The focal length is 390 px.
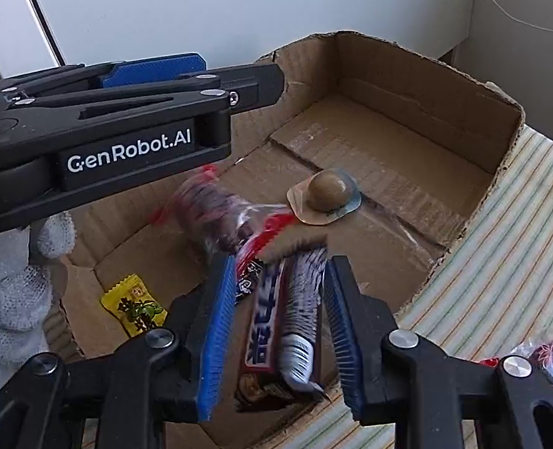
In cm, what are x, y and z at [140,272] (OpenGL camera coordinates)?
(-8.4, -3.2, -22.9)

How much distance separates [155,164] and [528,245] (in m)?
0.226

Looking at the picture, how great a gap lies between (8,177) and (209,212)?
0.481 feet

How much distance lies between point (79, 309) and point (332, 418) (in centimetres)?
13.5

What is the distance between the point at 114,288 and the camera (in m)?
0.207

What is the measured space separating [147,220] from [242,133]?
90 mm

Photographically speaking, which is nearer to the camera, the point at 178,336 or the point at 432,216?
the point at 178,336

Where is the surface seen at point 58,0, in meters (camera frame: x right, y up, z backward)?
(-0.141, 0.137, -0.185)

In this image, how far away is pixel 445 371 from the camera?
67 millimetres

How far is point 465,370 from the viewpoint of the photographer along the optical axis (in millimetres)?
72

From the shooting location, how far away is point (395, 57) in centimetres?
24.7

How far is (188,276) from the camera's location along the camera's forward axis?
0.223 metres

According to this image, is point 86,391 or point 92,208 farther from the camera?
point 92,208

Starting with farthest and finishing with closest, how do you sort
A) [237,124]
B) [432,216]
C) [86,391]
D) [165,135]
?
[237,124] > [432,216] > [165,135] > [86,391]

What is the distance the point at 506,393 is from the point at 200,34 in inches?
11.85

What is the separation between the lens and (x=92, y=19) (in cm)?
21.0

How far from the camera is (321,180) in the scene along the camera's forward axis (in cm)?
23.8

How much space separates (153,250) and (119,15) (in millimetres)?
162

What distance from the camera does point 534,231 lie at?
0.213m

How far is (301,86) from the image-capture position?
0.940 ft

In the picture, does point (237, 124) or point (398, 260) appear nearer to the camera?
point (398, 260)

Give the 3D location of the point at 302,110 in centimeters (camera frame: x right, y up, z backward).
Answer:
(2.1, 9.1, -29.8)

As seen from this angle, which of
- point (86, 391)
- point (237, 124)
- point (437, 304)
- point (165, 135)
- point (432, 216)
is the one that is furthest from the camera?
point (237, 124)
